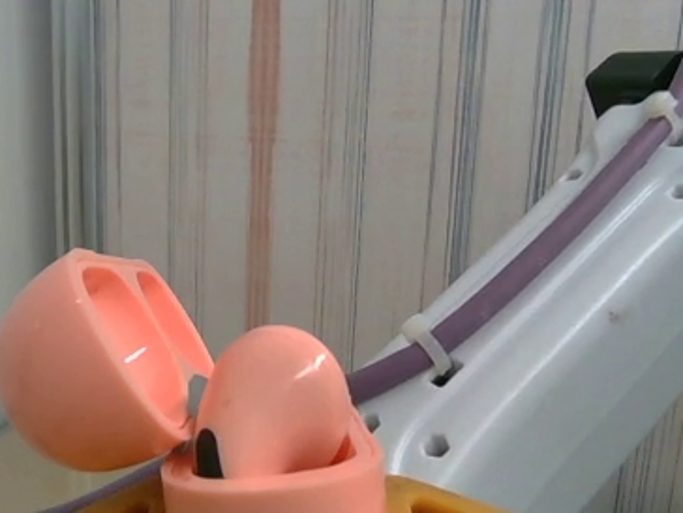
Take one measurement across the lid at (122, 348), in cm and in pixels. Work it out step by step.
Real size ≈ 2.5 cm
Edge pixels: (12, 420), (182, 310)
Size in the image = √((182 − 12)² + (420 − 310)²) = 202 px
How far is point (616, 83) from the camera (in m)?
0.24
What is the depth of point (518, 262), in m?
0.19
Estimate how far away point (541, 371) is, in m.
0.17
